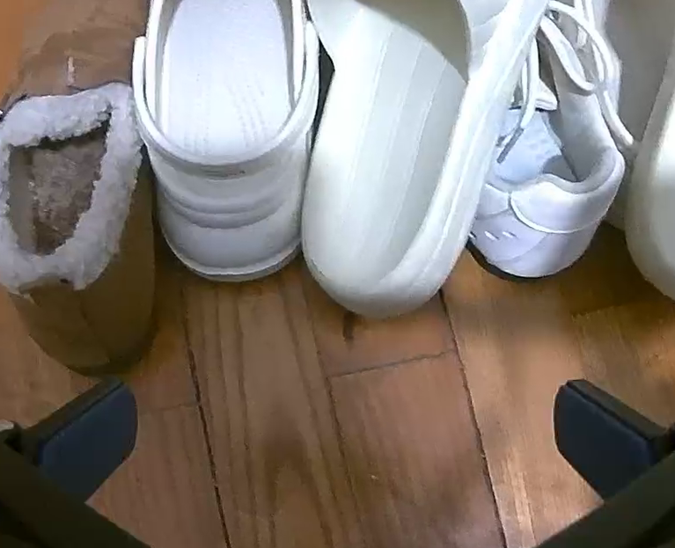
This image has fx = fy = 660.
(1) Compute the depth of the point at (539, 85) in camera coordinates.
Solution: Around 11.4 in.
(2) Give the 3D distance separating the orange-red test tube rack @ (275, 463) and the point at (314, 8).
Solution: I can't tell, because I don't see any orange-red test tube rack.
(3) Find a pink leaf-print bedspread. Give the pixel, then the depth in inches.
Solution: I can't find the pink leaf-print bedspread in this picture.
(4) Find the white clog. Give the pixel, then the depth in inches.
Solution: (229, 78), 11.2 in
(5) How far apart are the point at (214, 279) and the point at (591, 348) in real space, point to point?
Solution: Around 8.0 in.
